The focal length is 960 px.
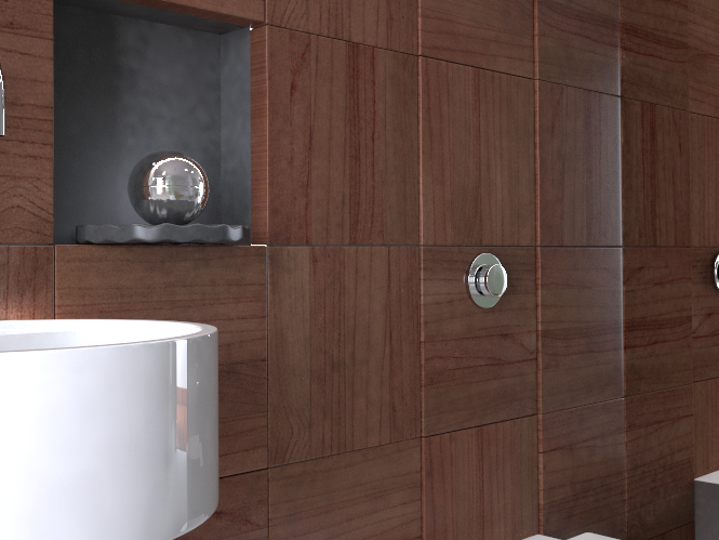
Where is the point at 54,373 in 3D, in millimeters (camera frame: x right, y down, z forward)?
(-227, 77, 732)

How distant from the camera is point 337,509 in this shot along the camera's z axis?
147 cm

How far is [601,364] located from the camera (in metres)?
1.94

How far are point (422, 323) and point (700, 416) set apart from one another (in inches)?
26.4

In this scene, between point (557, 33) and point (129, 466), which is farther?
point (557, 33)

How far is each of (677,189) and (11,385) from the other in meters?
1.51

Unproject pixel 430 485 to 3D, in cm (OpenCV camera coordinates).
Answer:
(12, 36, 161)

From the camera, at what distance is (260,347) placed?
4.50 ft

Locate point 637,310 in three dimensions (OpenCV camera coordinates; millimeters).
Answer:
(581, 84, 1981)

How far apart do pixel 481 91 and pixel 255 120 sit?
0.48m

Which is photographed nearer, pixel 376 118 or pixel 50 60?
pixel 50 60

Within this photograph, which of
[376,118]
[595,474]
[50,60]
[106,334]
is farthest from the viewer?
[595,474]

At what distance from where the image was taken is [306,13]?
1.43 metres

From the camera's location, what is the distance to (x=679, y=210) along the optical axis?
1906 millimetres

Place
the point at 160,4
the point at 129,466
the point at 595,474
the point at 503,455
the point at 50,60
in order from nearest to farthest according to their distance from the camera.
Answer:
the point at 129,466
the point at 50,60
the point at 160,4
the point at 503,455
the point at 595,474

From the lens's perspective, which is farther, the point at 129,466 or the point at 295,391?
the point at 295,391

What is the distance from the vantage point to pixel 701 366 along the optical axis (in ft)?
6.16

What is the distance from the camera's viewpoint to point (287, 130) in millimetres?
1403

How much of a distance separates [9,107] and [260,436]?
0.56 metres

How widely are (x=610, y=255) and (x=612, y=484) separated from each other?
47 cm

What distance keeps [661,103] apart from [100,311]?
4.10 feet

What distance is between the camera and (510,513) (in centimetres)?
175

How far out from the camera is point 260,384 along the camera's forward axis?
1.37m
